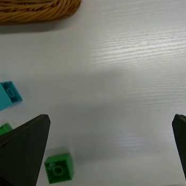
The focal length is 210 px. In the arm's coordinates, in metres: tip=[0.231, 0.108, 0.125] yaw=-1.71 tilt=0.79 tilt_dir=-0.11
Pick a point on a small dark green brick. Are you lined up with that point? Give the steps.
Small dark green brick: pixel (58, 167)
Going straight down, the gripper lands at: (114, 97)
Offset right in the picture ≈ -0.076 m
Offset up in the picture ≈ -0.094 m
Picture right, in the arm's axes = (cos(yaw), sin(yaw)) = (cos(-1.71), sin(-1.71)) = (-0.139, -0.990)
Picture up, in the arm's axes = (-sin(yaw), cos(yaw)) = (0.990, -0.139)
Move = offset right * picture right + offset up * picture up = -0.076 * (-0.139, -0.990) + (-0.094) * (0.990, -0.139) = (-0.082, 0.088) m
Goal = tip + move = (0.231, 0.108) + (-0.082, 0.088) = (0.149, 0.196) m
Distance to move = sqrt((-0.082)^2 + 0.088^2) = 0.120 m
Lined up (within 0.02 m)? 0.120 >= 0.02, so no
